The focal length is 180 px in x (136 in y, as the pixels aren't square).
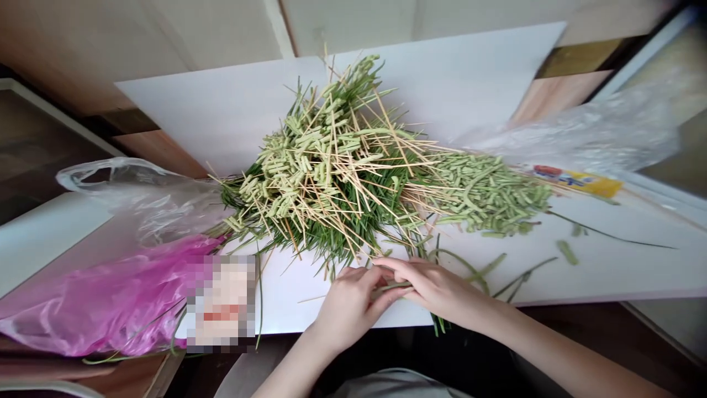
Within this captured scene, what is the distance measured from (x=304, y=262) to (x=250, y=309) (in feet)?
0.402

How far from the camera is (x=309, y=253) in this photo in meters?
0.365

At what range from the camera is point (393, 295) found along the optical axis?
8.84 inches

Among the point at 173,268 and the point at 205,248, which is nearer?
the point at 173,268

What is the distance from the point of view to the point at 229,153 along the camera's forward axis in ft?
2.833

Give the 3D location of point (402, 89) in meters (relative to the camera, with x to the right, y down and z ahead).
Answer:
(0.195, -0.522, 0.613)

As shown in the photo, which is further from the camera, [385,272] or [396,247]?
[396,247]

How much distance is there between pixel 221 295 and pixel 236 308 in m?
0.038

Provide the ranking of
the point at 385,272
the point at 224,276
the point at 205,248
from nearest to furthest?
the point at 385,272 < the point at 224,276 < the point at 205,248

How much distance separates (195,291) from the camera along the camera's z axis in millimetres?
306

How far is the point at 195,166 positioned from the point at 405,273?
2.481 ft

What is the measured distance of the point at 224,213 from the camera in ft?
1.645

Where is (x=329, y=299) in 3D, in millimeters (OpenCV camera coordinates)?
(-23, 171, 234)

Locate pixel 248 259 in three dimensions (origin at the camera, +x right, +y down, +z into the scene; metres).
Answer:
(-0.208, 0.163, 0.373)

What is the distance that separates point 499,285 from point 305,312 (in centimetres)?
31.2

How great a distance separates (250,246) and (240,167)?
2.133 ft

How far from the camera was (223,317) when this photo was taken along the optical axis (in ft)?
0.983

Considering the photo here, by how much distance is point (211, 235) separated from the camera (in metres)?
0.428

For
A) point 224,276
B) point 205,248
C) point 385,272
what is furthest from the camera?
point 205,248

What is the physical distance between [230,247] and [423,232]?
0.439 metres

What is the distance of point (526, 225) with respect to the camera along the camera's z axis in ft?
1.170

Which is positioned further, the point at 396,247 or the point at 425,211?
the point at 425,211

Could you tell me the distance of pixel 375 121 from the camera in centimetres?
42.3
